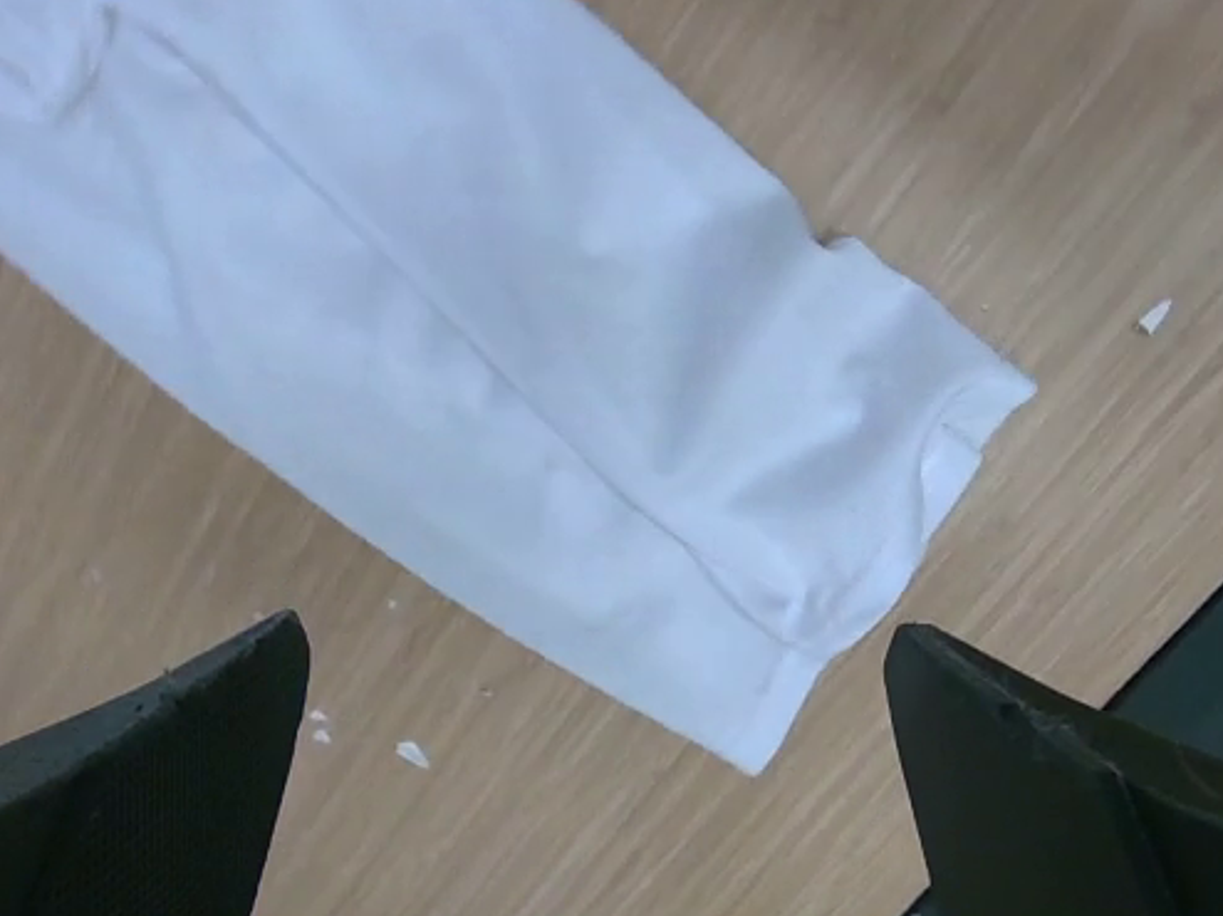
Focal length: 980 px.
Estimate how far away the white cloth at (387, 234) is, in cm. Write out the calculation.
True span: about 21.1 cm
Endpoints: (226, 432), (575, 5)
Span in pixels = sqrt((575 - 226)^2 + (432 - 5)^2) = 551 px
Depth = focal length * true span / span in pixels = 980 * 21.1 / 551 = 37.5 cm
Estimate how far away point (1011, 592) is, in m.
0.391
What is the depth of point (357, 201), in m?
0.362
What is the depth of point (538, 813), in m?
0.433
